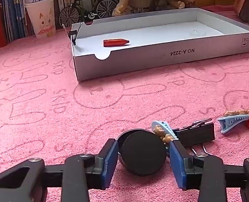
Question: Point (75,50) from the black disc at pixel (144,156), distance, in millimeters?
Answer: 289

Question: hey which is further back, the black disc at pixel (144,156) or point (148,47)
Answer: point (148,47)

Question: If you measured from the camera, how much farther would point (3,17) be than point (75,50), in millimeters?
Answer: 146

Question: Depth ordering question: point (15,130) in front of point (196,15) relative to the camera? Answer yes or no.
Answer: Yes.

